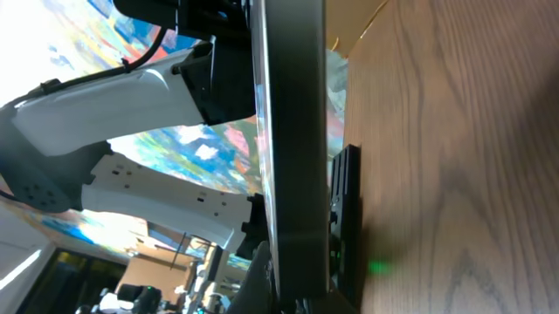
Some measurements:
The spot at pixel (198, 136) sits 1283 mm from the camera.
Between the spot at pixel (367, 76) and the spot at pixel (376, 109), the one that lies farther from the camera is the spot at pixel (367, 76).
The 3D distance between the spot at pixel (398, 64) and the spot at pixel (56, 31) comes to 1018 mm.
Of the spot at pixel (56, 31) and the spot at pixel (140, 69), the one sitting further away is the spot at pixel (56, 31).
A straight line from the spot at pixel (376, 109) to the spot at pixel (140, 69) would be 398 mm long.
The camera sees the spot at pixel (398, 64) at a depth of 489 mm.
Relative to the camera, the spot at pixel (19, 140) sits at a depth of 266 mm.
